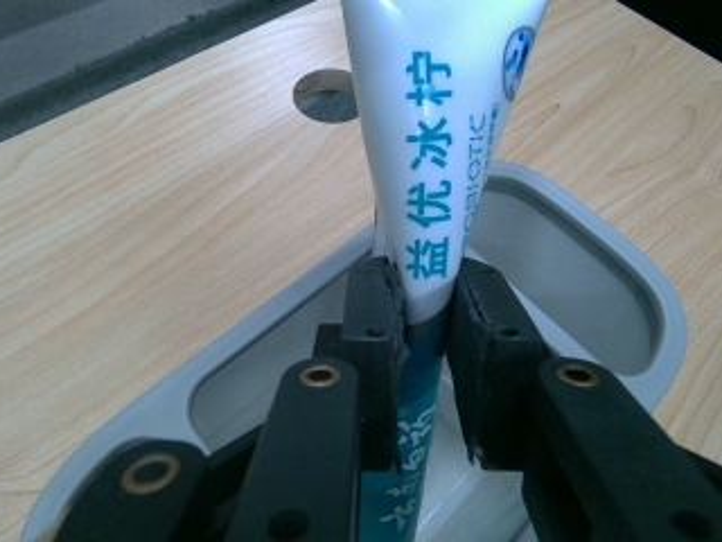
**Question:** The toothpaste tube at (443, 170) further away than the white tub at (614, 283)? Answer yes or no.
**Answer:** no

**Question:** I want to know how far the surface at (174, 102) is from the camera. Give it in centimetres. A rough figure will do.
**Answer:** 30 cm

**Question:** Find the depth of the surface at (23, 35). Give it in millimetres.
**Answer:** 1235 mm

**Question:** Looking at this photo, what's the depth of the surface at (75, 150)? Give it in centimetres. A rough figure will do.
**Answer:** 28 cm

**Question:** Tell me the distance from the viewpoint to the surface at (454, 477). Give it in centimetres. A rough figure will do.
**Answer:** 20 cm

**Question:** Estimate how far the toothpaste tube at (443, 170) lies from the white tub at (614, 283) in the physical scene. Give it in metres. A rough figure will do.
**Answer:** 0.09 m

